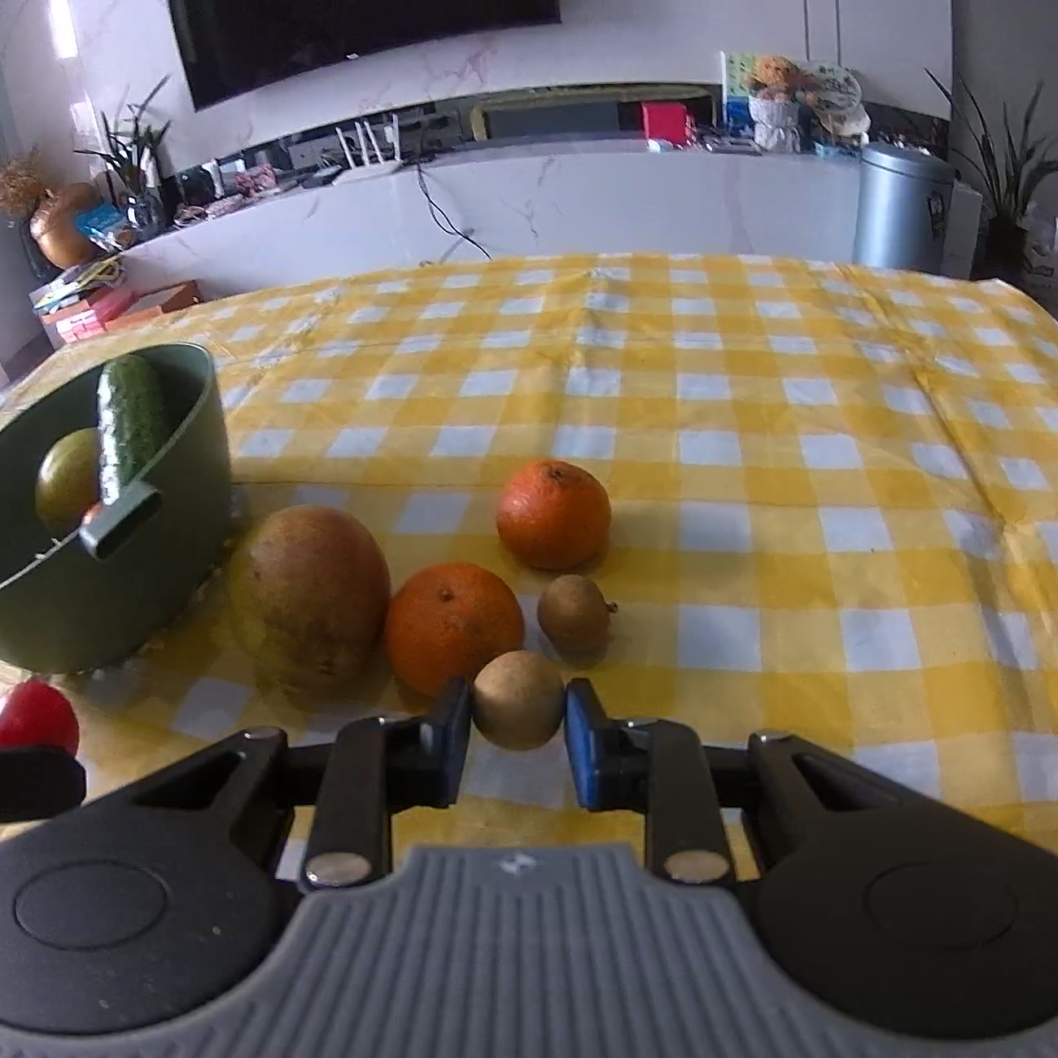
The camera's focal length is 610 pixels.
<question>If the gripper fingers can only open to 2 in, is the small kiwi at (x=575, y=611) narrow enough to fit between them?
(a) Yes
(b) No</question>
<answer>a</answer>
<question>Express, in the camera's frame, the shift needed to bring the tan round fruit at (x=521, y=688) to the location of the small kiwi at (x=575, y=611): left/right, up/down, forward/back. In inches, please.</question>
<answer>right: 0.7 in, then up: 0.4 in, then forward: 2.7 in</answer>
